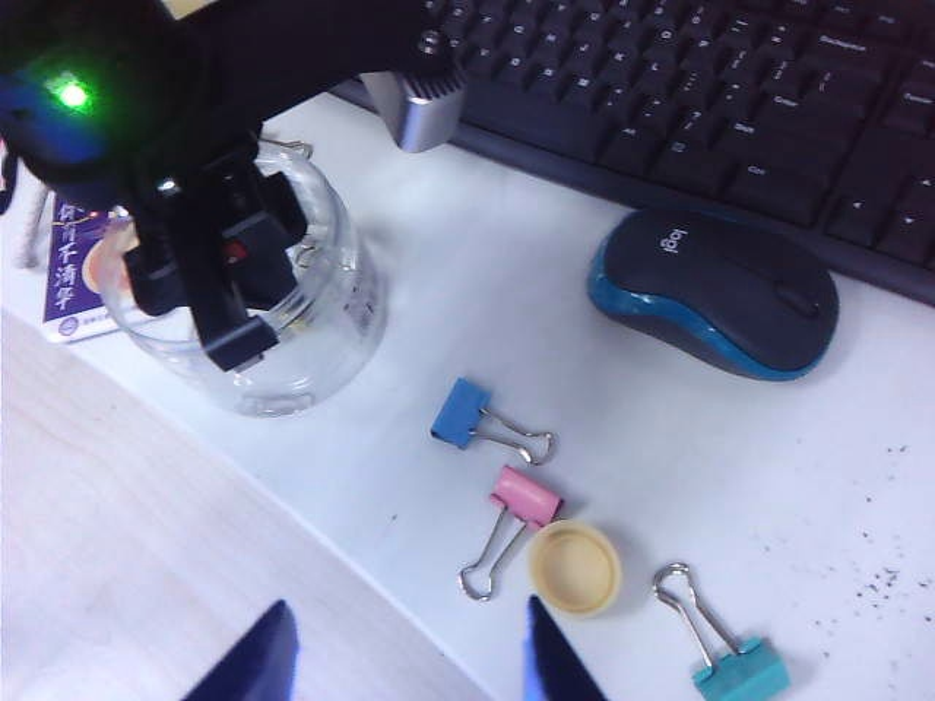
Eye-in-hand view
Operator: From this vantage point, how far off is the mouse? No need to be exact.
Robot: 250 mm
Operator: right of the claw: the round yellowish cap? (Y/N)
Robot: Y
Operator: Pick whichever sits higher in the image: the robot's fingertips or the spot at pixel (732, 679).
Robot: the robot's fingertips
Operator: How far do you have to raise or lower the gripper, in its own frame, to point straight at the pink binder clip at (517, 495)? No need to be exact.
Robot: 98 mm down
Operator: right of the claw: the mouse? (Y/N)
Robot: Y
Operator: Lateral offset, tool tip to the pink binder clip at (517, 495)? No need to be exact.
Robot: 22 mm right
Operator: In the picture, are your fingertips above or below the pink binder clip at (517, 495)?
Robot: below
